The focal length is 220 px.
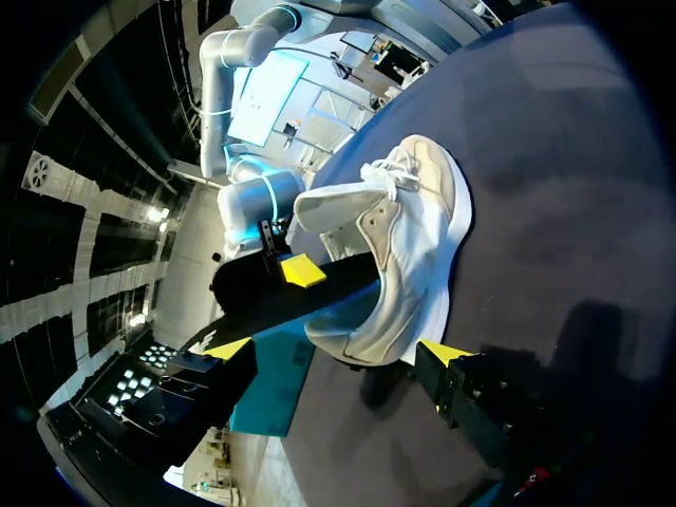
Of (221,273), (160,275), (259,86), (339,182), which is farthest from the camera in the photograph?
(160,275)

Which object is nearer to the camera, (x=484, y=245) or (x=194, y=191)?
(x=484, y=245)

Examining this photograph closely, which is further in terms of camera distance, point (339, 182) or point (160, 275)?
point (160, 275)

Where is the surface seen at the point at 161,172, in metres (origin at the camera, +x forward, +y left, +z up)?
(4.751, 5.191, 2.562)

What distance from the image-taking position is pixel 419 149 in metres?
0.224

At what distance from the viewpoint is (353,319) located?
0.184 m

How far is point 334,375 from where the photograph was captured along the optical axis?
0.340m

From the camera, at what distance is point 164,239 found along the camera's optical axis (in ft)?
18.928

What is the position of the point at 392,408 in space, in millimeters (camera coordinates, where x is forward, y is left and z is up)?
(207, -64, -170)

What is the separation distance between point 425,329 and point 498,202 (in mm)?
142

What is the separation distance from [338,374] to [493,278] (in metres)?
0.278

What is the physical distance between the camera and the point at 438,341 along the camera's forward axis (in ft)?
0.599

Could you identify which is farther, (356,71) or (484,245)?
(356,71)

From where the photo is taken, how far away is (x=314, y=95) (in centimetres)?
280.0

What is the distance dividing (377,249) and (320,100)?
12.122 ft

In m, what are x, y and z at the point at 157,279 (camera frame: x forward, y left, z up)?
(5.812, 6.059, -0.695)

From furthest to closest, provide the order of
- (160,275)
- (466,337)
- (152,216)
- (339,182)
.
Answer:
(160,275) > (152,216) > (339,182) > (466,337)

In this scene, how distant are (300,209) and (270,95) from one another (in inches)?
84.86

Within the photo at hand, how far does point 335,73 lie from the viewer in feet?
8.275

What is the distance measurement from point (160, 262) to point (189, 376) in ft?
26.829

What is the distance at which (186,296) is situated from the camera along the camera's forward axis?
6.252 meters

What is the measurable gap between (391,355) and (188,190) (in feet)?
25.941

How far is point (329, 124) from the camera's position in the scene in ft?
11.092
